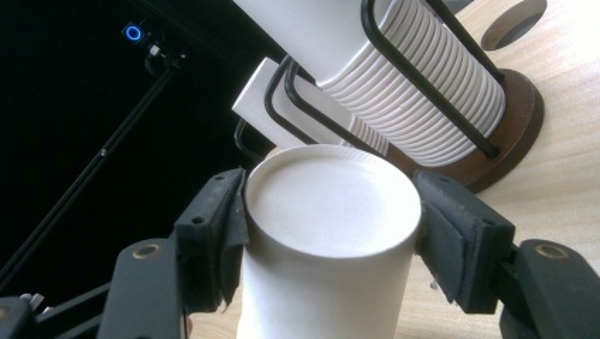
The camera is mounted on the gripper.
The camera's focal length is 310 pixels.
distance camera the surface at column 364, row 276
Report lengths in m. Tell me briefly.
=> Close to 0.070 m.
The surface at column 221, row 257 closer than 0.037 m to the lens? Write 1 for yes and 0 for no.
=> 0
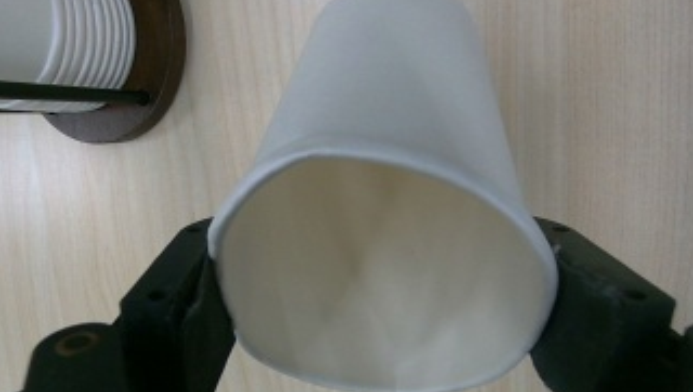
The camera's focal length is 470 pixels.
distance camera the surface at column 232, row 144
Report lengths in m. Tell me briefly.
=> Close to 0.231 m.
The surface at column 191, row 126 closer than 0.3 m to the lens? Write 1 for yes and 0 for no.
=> 1
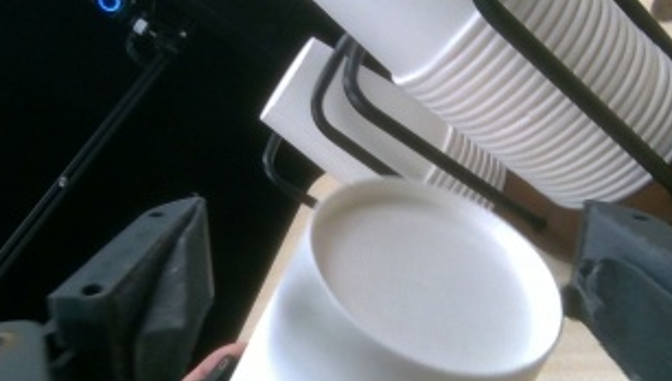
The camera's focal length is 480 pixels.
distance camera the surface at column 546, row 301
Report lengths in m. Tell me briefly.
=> Close to 0.095 m.
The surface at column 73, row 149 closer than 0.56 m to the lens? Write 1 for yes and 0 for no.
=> 0
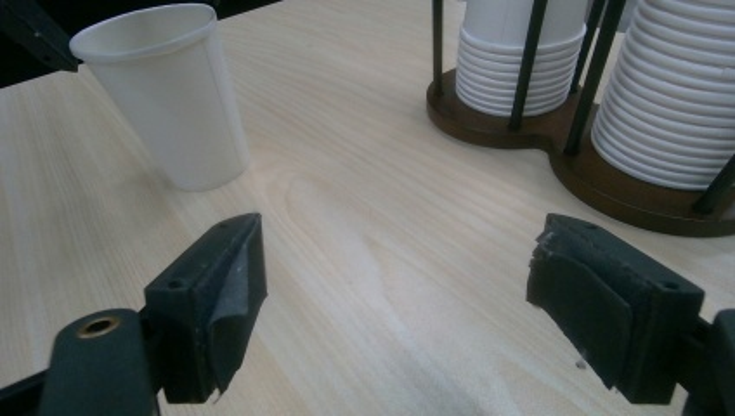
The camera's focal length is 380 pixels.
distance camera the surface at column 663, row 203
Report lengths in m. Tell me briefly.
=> Close to 0.177 m.
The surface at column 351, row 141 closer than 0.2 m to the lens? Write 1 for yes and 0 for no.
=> 0
